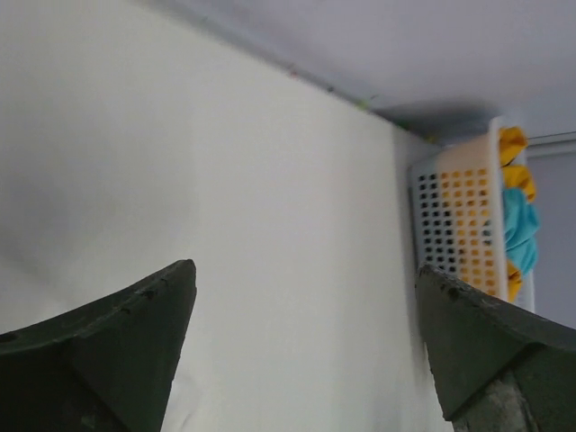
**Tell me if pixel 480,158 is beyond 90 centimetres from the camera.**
no

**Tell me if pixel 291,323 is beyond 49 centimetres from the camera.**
no

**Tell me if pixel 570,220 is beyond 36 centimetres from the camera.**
yes

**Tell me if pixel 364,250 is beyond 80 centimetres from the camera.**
no

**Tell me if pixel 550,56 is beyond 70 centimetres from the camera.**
no

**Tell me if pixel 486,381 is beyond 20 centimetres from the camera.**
no

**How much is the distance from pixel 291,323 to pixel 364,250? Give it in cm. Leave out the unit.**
12.2

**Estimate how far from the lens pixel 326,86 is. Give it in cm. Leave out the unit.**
32.5

